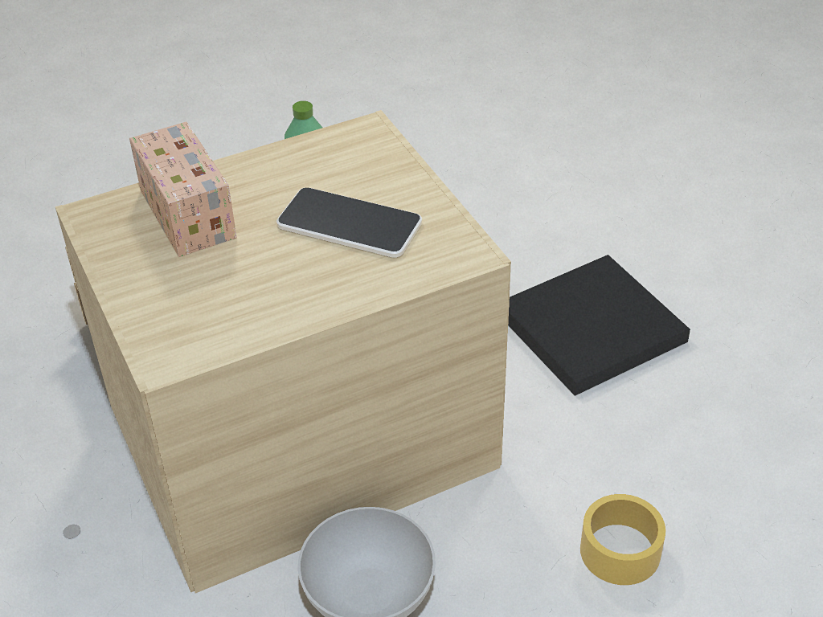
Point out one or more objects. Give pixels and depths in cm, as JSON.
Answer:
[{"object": "coin", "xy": [71, 532], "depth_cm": 145.9}]

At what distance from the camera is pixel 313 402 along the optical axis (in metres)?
1.284

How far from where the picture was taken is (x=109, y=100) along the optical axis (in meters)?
2.132

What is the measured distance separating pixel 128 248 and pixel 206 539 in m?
0.329

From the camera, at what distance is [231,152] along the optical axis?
2014 millimetres

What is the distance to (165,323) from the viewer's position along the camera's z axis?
123.5cm

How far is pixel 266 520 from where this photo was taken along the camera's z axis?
137.1 centimetres

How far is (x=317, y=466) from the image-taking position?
1.353 meters

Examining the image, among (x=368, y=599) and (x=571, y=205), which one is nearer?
(x=368, y=599)

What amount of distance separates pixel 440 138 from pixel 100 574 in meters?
0.943

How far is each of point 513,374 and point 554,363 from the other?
0.191ft

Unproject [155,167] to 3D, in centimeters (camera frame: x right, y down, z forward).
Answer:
(-27.3, -15.0, 130.3)

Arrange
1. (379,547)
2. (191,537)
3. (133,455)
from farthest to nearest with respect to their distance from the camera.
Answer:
(133,455), (379,547), (191,537)

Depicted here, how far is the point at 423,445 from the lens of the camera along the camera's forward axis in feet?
4.649

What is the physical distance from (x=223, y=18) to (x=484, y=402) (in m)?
1.209

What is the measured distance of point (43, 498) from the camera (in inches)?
59.01

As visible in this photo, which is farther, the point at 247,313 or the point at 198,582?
the point at 198,582

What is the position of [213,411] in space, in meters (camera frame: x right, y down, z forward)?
(-0.198, 0.103, 1.223)
